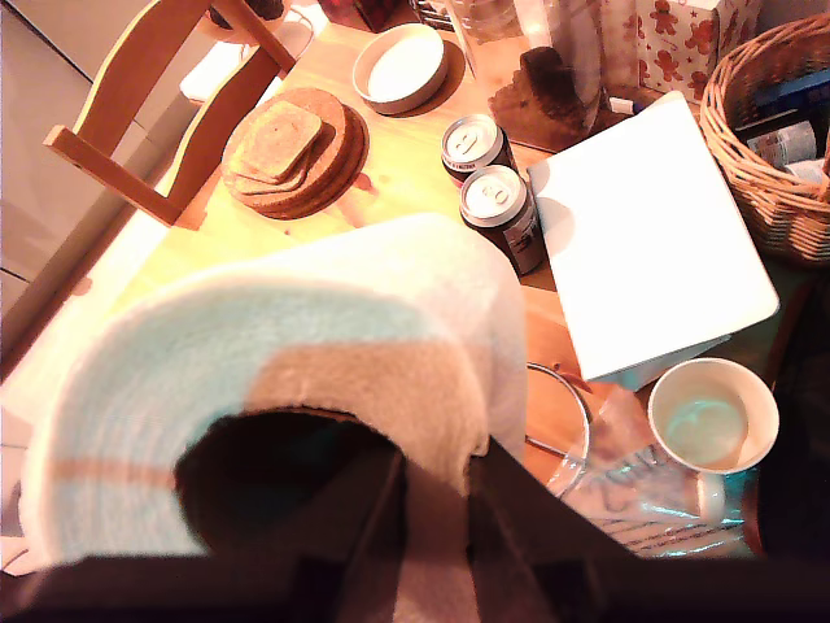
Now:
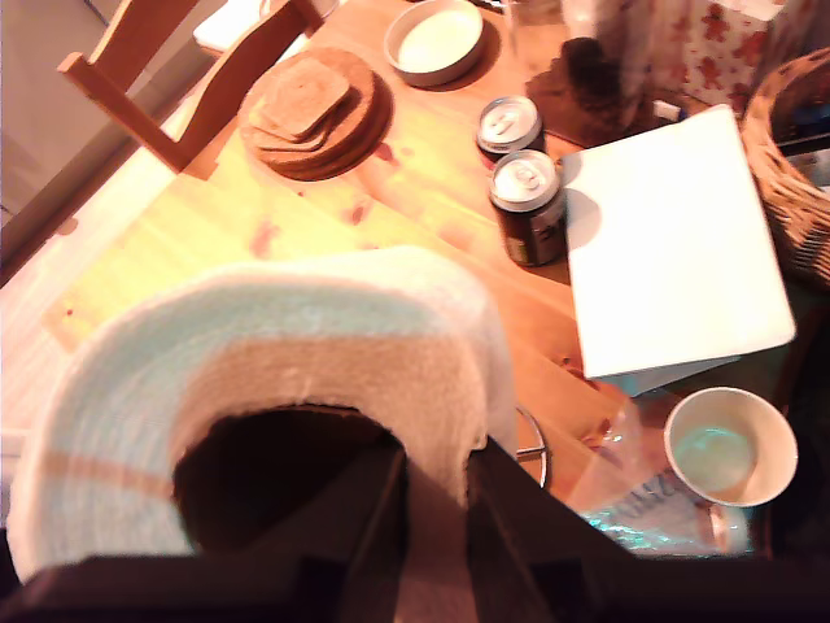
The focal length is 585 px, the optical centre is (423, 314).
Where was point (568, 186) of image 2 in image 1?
[539, 194]
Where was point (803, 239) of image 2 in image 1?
[771, 220]
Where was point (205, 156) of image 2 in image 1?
[194, 207]
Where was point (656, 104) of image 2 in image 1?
[611, 101]
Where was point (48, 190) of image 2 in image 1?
[59, 254]
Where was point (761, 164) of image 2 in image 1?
[720, 150]
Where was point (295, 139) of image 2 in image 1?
[275, 181]
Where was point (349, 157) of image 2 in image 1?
[330, 191]
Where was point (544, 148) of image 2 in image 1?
[509, 161]
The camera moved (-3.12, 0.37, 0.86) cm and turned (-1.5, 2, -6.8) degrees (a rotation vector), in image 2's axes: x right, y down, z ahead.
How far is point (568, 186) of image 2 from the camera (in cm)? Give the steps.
In image 1: (539, 194)
Lens distortion: small
Corrected for the turn = (539, 194) rotated by (1.5, -2, 6.8) degrees = (533, 192)
Disparity in x = 533 − 568 = -35 px
Pixels from centre = 533 − 423 = 110 px
Depth = (focal length × move right − pixels from centre × move ahead) / disparity = (585 × (-3.12) − 110 × 0.86) / (-35) = (-1825.2 − 94.6) / (-35) = -1919.8 / (-35) = 54.9 cm
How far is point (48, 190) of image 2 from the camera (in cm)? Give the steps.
In image 1: (59, 254)
Lens distortion: small
Corrected for the turn = (59, 254) rotated by (1.5, -2, 6.8) degrees = (39, 192)
Disparity in x = 39 − 48 = -9 px, too small to triangulate
Estimated depth ≈ 201.9 cm
